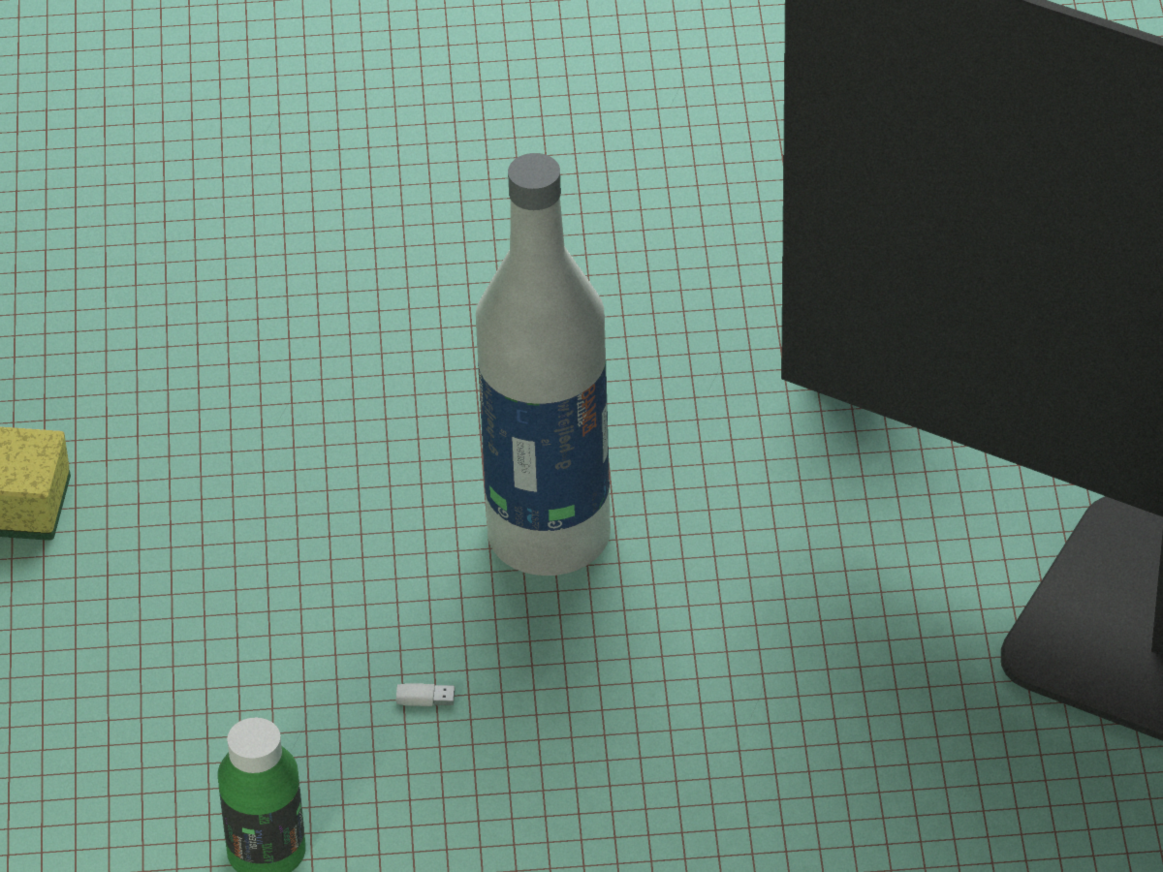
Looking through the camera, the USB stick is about 2.8 m away.
